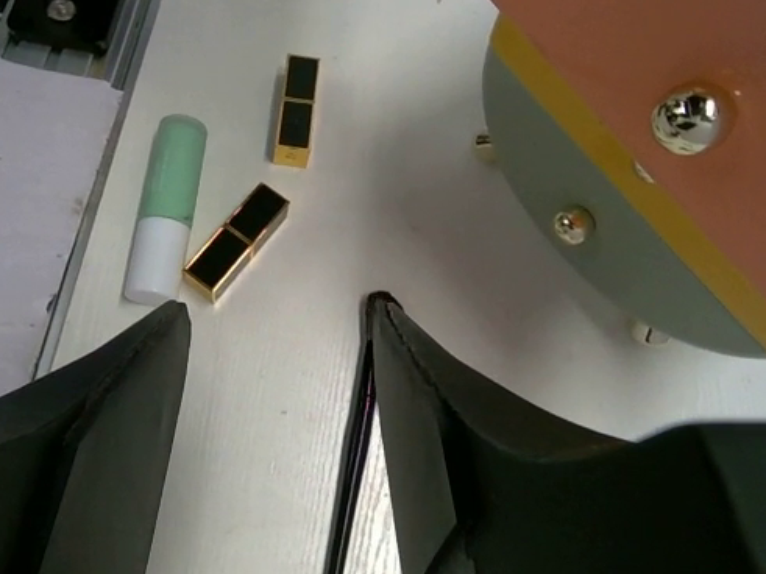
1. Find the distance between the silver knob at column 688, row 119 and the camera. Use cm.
About 18.4cm.
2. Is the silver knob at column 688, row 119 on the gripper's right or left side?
Right.
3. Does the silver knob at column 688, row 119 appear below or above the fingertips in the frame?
Above.
